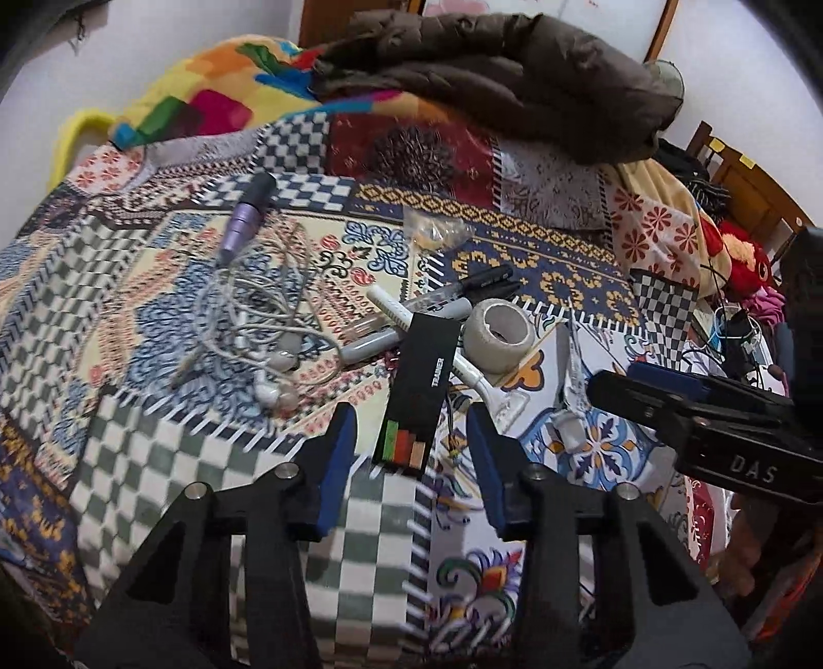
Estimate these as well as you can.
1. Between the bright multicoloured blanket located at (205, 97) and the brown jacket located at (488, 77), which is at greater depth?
My answer is the bright multicoloured blanket.
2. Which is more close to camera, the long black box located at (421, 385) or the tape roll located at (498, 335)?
That would be the long black box.
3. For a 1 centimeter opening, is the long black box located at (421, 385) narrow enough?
no
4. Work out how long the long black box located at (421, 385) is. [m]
I make the long black box located at (421, 385) about 0.076 meters.
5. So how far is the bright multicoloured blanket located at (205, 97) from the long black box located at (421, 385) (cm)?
Looks like 57.4 centimeters.
